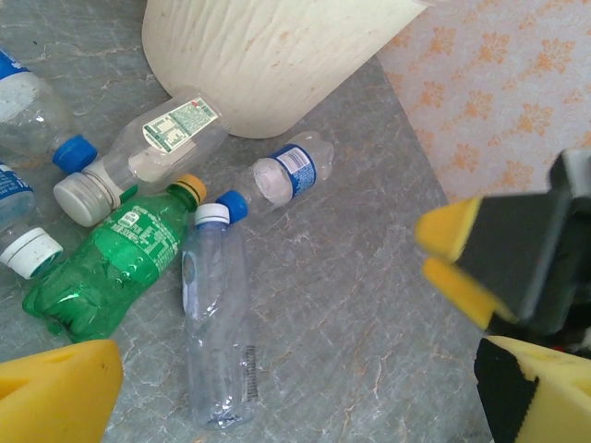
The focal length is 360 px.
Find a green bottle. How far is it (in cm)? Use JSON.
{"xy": [85, 295], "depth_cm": 23.6}
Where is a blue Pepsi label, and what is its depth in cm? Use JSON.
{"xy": [17, 185], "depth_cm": 23.8}
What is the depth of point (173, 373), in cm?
29.9
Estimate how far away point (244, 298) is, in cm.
30.7
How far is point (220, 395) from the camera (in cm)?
26.7
